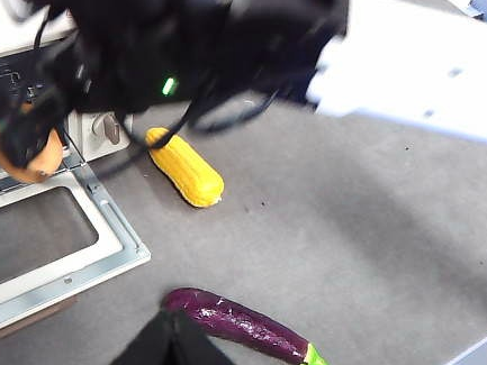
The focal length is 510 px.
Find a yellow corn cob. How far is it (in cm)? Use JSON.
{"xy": [198, 182], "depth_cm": 58.0}
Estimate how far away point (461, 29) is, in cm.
28.6
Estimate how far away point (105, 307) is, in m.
0.52
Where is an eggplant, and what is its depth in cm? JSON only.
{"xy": [223, 318], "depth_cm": 49.0}
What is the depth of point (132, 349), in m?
0.10
